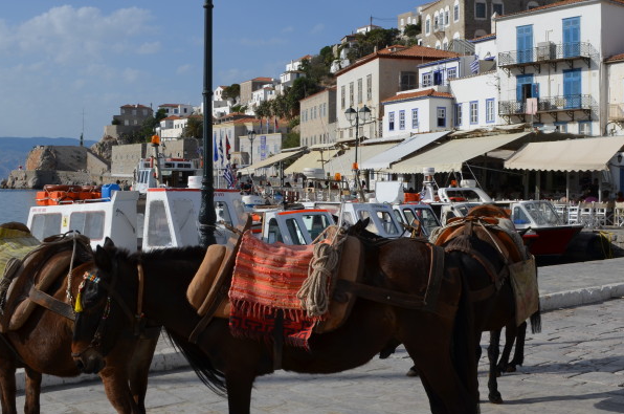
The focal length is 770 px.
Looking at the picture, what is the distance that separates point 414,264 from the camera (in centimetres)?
488

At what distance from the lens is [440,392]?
4834mm

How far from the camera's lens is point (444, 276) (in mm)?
4920

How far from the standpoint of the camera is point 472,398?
16.3 ft

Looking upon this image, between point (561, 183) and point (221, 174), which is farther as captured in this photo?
point (561, 183)

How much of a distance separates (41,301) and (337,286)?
190cm

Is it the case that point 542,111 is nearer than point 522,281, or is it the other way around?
point 522,281

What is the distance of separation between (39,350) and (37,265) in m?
0.57

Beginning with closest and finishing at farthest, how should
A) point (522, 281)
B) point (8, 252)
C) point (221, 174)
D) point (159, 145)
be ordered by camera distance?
point (8, 252) < point (522, 281) < point (159, 145) < point (221, 174)

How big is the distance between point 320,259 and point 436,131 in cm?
3978

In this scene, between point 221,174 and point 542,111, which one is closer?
point 221,174

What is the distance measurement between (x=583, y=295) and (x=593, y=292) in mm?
292

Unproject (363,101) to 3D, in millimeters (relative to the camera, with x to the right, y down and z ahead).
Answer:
(4048, -8322, 60511)

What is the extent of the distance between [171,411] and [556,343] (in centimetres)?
491

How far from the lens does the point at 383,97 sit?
191 feet

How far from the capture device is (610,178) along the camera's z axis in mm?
35815

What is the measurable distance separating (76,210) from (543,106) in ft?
103

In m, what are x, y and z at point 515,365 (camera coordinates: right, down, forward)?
(2.06, 1.60, 8.01)

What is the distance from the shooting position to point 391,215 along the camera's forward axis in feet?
58.2

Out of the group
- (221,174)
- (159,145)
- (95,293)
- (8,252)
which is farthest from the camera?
(221,174)

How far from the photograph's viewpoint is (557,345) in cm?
929

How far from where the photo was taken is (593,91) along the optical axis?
1531 inches

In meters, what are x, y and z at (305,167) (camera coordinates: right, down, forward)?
(-0.39, -2.19, 42.29)
